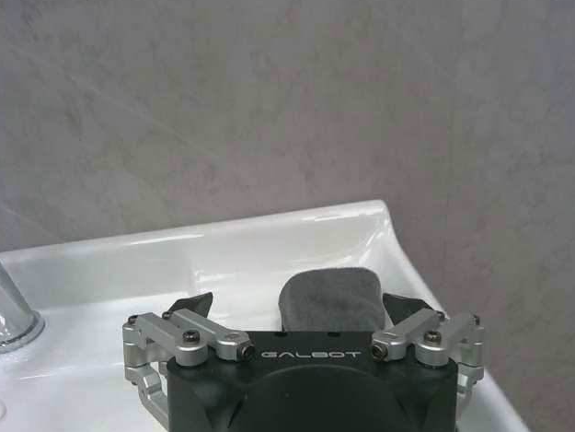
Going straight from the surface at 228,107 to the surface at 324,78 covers 4 inches.
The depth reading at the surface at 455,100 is 15 inches.
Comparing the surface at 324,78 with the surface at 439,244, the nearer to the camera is the surface at 324,78.
